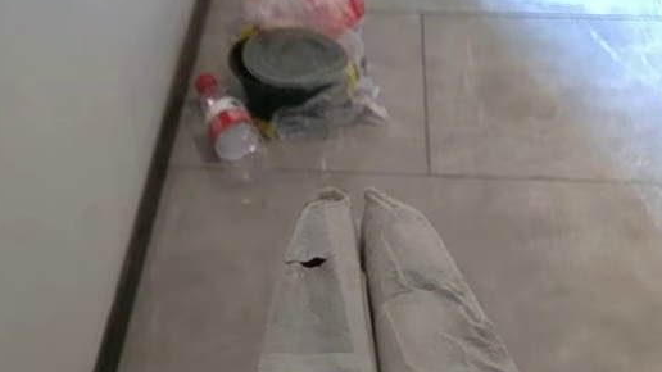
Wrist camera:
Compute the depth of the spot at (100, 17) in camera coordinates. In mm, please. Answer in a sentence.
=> The spot at (100, 17) sits about 880 mm away.
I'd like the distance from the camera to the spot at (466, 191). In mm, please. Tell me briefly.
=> About 1132 mm from the camera.
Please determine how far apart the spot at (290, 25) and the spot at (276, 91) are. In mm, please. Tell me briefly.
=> Looks like 160 mm.
